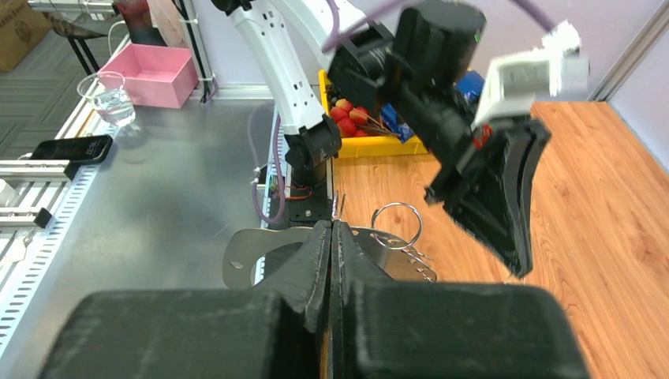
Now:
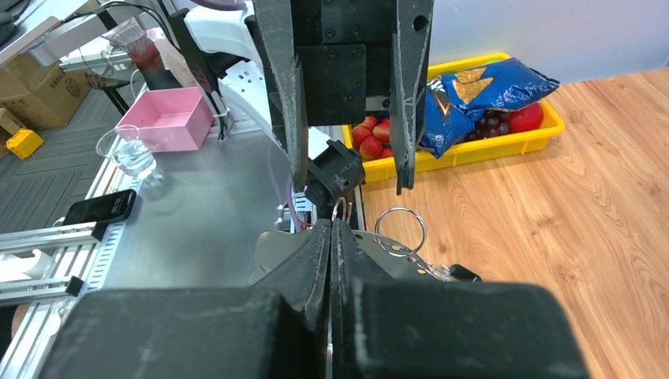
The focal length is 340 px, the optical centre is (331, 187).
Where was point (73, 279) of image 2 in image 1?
[42, 210]
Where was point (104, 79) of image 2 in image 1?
[73, 27]
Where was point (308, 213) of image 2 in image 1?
[282, 177]
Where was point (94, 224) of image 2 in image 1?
[66, 163]
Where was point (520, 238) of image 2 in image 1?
hidden
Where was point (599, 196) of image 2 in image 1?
hidden
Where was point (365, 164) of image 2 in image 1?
[342, 140]
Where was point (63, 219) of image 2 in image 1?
[30, 154]
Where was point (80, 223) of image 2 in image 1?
[50, 159]
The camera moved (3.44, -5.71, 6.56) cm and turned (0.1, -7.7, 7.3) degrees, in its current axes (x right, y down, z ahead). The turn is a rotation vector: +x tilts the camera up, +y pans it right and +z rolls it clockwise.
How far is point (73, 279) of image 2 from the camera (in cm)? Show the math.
In image 1: (42, 210)
Lens distortion: small
With the camera's turn undone = (42, 210) rotated by (-0.1, 7.7, -7.3) degrees = (117, 239)
Shift in x = 117 - 73 = 44 px
Pixels from centre = 117 - 331 = -214 px
Depth = (focal length * move right - pixels from centre * move ahead) / shift = (340 * 3.44 - (-214) * 6.56) / 44 = (1169.6 - (-1403.84)) / 44 = 2573.44 / 44 = 58.5 cm
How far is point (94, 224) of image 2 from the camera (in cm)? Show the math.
In image 1: (66, 163)
Lens distortion: small
With the camera's turn undone = (66, 163) rotated by (-0.1, 7.7, -7.3) degrees = (132, 194)
Shift in x = 132 - 94 = 38 px
Pixels from centre = 132 - 331 = -199 px
Depth = (focal length * move right - pixels from centre * move ahead) / shift = (340 * 3.44 - (-199) * 6.56) / 38 = (1169.6 - (-1305.44)) / 38 = 2475.04 / 38 = 65.1 cm
